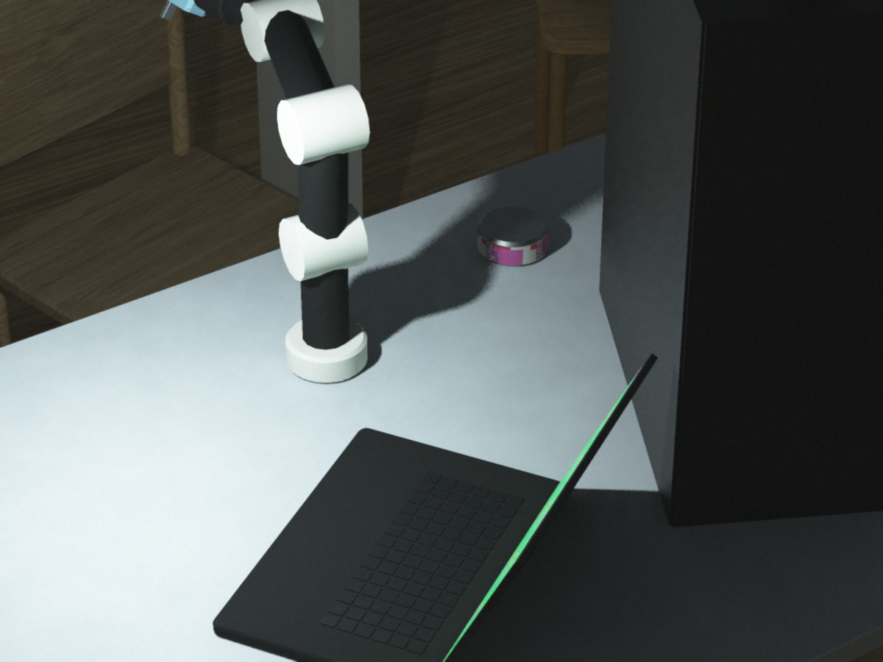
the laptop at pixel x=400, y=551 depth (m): 2.78
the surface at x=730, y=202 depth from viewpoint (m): 2.60
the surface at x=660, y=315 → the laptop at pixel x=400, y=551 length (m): 0.36
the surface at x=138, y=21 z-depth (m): 4.05
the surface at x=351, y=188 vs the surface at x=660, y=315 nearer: surface at x=660, y=315
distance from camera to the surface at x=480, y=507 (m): 2.84
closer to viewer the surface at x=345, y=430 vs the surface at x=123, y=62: surface at x=345, y=430
